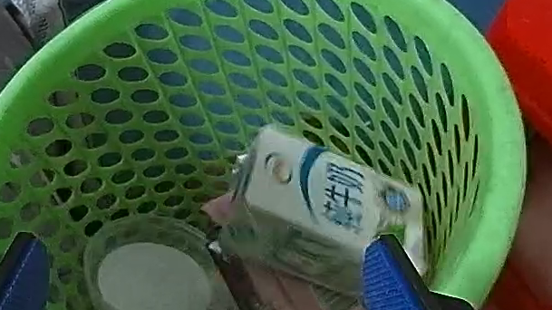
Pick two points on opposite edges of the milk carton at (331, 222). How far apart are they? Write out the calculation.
Actual size ≈ 7.0 cm
Edge pixels: (312, 280), (352, 161)
Apparent size = √((352 - 312)² + (280 - 161)²) = 126 px
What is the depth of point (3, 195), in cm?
28.2
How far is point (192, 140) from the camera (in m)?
0.407
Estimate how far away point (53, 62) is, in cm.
32.0
